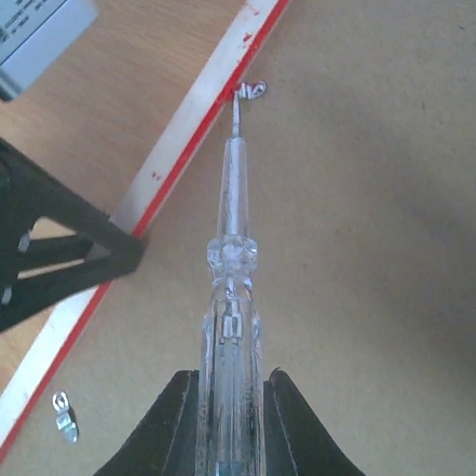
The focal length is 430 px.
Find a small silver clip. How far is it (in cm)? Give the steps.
Position in the image: (67, 426)
Opposite edges: (56, 393), (71, 441)
Size in the image = sqrt((71 - 56)^2 + (441 - 393)^2) = 50 px
True size: about 2.4 cm
Distance = focal length * true size / size in the image = 430 * 2.4 / 50 = 20.6 cm
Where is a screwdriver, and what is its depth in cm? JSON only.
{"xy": [218, 402], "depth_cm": 7.5}
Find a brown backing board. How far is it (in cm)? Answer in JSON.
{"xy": [410, 135], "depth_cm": 16.8}
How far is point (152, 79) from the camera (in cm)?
23.2
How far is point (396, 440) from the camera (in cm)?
15.1
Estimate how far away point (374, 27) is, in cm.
18.2
